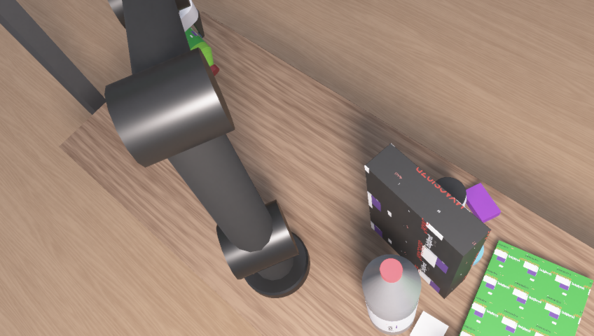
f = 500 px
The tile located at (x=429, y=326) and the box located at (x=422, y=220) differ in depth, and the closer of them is the box.
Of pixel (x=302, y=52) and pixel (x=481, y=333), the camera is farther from pixel (x=302, y=52).
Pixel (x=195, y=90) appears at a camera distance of 54 cm.
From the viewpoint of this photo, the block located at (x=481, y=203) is 100 cm away.
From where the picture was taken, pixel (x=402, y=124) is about 185 cm away.
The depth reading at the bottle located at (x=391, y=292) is 71 cm.
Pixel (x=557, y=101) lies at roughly 178 cm from the camera.
